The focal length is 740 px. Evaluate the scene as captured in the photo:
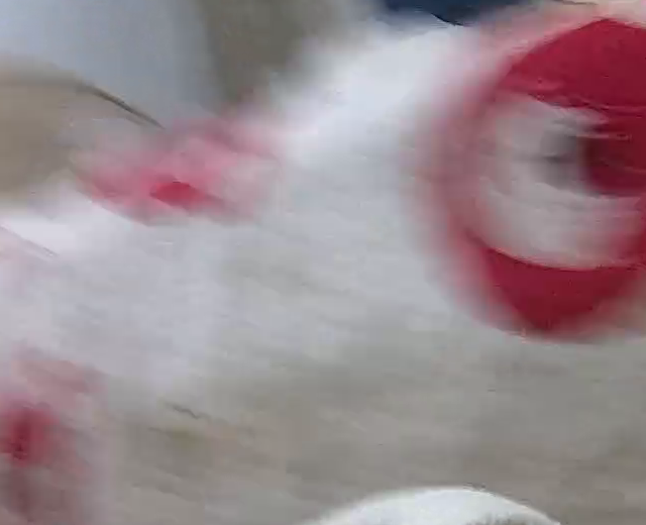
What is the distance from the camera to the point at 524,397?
47.7cm

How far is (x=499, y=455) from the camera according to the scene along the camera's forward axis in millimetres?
486

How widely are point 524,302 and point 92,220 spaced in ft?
1.33

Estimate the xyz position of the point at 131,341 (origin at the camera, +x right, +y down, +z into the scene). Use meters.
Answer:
(-0.164, 0.064, 0.622)

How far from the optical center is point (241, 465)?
57.4 cm

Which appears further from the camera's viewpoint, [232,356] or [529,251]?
[232,356]

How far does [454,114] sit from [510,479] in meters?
0.26

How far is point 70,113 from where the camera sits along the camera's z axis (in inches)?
70.68

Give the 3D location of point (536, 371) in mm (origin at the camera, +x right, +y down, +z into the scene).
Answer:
(141, 70, 474)

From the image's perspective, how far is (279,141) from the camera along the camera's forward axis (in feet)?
1.91

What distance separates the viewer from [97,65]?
2185 millimetres

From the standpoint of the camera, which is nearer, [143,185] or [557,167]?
[557,167]

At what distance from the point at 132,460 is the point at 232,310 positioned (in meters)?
0.17

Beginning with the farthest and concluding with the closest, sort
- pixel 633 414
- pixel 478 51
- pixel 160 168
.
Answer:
pixel 160 168, pixel 478 51, pixel 633 414

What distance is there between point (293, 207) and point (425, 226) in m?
0.11

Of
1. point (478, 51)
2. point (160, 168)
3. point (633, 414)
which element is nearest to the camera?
point (633, 414)

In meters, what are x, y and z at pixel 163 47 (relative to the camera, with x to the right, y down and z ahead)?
(-0.552, -0.742, 2.442)

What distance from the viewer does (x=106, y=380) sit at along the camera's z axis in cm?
62.9

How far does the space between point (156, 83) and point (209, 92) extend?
0.758 ft

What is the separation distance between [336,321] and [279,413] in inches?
3.36

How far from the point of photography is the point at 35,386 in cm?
67.2

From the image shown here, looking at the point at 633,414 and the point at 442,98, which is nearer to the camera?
the point at 633,414

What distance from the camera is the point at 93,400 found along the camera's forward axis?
24.90 inches
